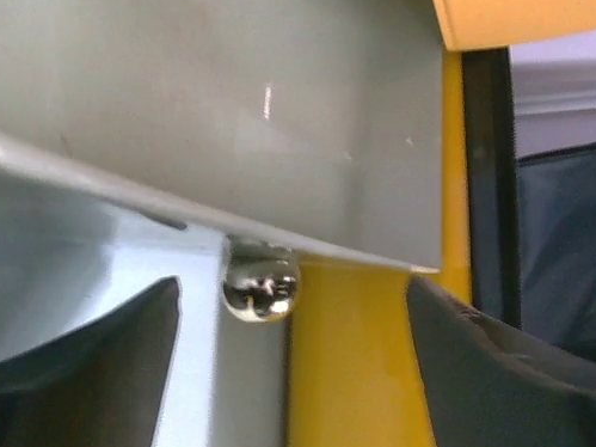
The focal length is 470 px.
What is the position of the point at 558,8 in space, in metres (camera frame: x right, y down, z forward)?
(0.106, -0.087, 0.187)

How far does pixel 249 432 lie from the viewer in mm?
235

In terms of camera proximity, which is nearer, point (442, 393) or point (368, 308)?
point (442, 393)

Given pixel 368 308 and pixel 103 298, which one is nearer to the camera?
pixel 103 298

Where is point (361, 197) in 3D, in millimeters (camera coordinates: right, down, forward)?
(29, -12, 215)

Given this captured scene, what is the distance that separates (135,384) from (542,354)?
86mm

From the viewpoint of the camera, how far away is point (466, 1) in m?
0.180

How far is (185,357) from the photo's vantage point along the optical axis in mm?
189

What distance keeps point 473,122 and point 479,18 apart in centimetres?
4.9

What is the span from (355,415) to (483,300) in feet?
0.285

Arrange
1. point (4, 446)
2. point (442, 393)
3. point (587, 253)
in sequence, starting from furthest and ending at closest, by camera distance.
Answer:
point (587, 253) → point (442, 393) → point (4, 446)

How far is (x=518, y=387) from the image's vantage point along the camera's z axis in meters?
0.074

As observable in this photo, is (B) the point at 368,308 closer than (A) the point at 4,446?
No

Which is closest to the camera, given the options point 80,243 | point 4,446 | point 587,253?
point 4,446

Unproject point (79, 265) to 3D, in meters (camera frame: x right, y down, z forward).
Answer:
(-0.066, 0.013, 0.141)

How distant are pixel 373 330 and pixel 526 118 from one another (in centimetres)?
63.0

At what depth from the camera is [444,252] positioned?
22.1 cm

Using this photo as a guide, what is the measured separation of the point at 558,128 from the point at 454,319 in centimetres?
72.6

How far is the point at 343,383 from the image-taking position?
24.3 centimetres

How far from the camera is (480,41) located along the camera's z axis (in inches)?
8.35

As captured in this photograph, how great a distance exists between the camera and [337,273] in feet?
0.825

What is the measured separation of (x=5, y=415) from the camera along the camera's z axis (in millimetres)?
61

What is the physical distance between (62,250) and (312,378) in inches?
6.28
